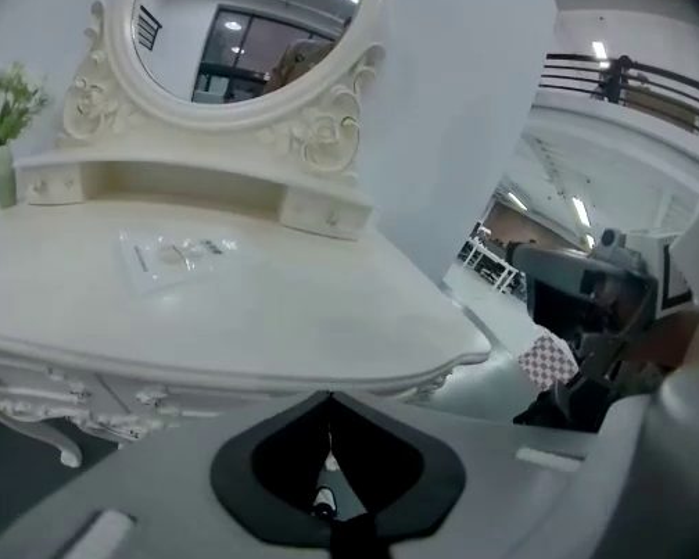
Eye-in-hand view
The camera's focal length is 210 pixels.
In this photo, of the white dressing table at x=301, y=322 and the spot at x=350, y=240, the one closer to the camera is the white dressing table at x=301, y=322.
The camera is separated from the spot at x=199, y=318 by 153 mm.
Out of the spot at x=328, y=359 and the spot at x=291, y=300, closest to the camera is the spot at x=328, y=359.
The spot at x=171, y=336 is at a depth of 127 mm.
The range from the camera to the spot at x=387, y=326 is 248 mm.
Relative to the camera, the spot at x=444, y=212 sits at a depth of 679 mm.
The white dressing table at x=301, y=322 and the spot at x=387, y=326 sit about 106 mm from each other.
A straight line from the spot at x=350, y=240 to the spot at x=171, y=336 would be 371 mm long.
